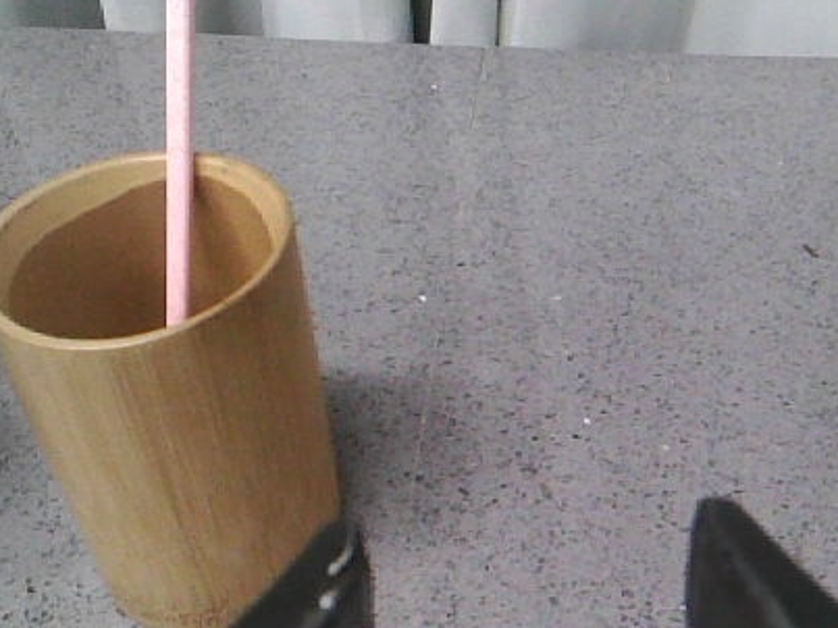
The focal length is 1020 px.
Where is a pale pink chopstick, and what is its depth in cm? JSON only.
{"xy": [179, 194], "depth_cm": 28.7}
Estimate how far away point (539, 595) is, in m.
0.336
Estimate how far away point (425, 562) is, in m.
0.344
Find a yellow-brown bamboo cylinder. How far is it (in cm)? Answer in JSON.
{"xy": [184, 435], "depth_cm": 25.8}
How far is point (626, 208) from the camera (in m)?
0.499
